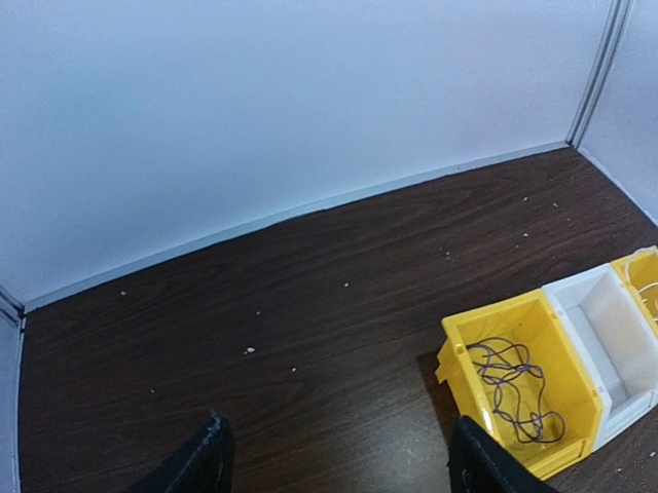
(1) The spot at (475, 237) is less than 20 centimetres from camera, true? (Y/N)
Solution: N
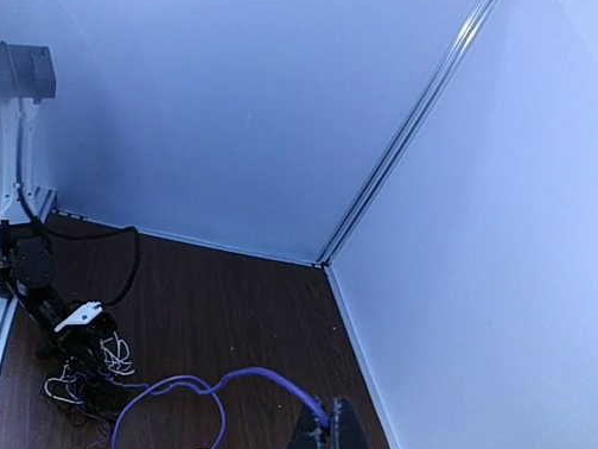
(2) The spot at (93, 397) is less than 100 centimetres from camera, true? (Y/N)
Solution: Y
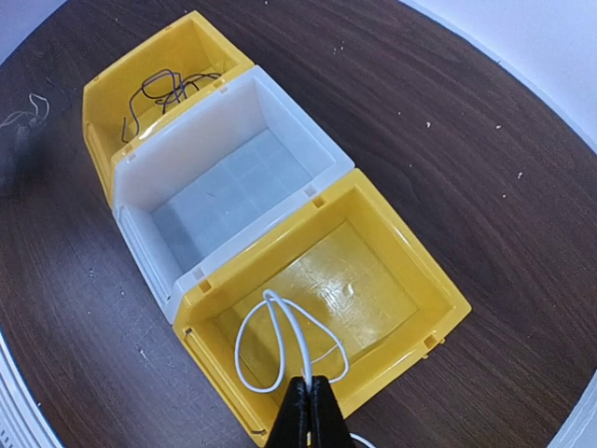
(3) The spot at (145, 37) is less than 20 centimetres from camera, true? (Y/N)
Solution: N
